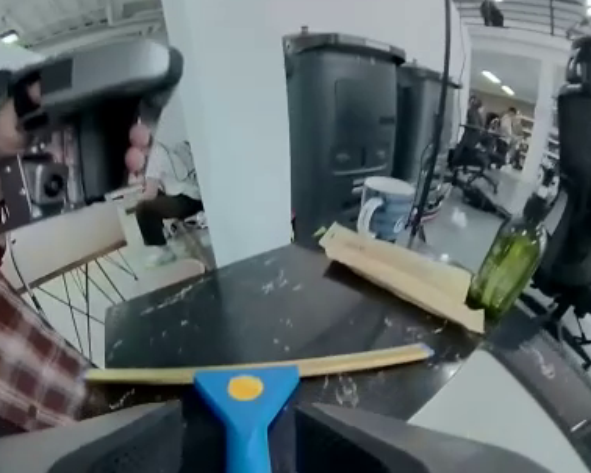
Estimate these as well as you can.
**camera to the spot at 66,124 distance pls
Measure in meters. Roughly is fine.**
Around 0.12 meters

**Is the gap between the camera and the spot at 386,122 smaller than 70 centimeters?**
Nope

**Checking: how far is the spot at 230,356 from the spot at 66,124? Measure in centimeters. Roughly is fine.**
Around 24 centimeters

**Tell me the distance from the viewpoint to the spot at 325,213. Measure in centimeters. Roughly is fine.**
Around 112 centimeters

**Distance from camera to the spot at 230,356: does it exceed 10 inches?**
Nope

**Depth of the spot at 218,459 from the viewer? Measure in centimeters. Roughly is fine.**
Around 11 centimeters

